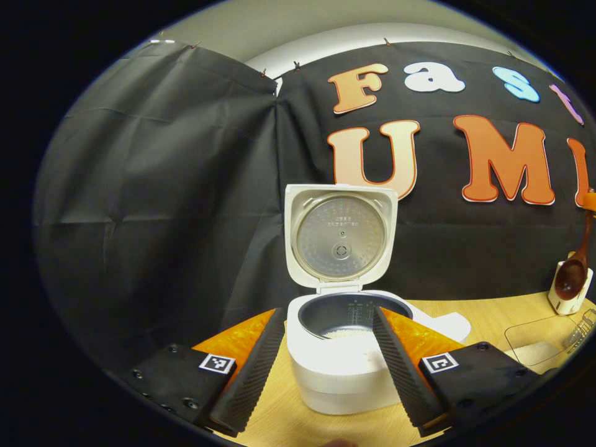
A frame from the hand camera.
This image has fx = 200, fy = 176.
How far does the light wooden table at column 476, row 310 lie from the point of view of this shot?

Approximately 381 mm

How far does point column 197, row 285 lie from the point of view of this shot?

Approximately 588 mm

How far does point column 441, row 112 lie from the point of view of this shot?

Approximately 411 mm

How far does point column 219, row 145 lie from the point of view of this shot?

Approximately 672 mm

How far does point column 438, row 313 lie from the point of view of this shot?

Approximately 453 mm

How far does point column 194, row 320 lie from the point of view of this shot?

Approximately 550 mm

